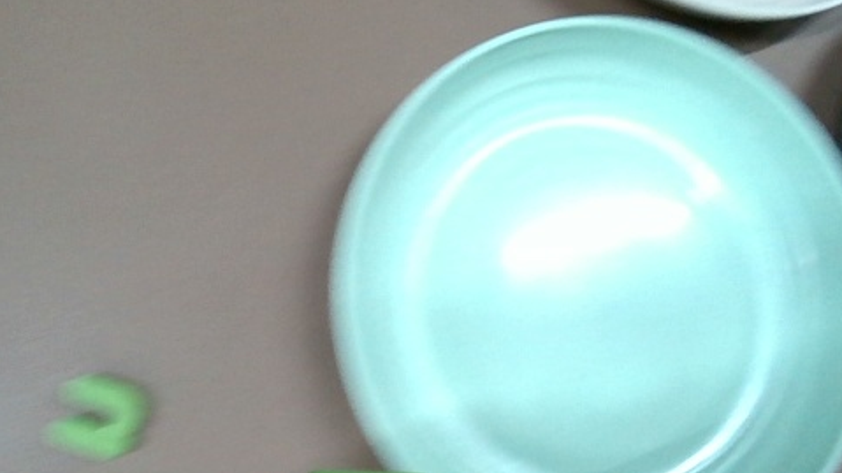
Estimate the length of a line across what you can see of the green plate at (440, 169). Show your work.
Actual size ≈ 20.4 cm
Opposite edges: (389, 121), (834, 472)
Size in pixels = sqrt((834 - 389)^2 + (472 - 121)^2) = 567 px
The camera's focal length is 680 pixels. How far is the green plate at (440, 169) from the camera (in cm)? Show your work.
Distance = focal length * actual size / size in pixels = 680 * 20.4 / 567 = 24.5 cm
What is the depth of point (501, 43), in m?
0.236
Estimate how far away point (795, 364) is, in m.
0.263
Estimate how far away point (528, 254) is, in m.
0.256
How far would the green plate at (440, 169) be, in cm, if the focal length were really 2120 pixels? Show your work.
Distance = focal length * actual size / size in pixels = 2120 * 20.4 / 567 = 76.3 cm
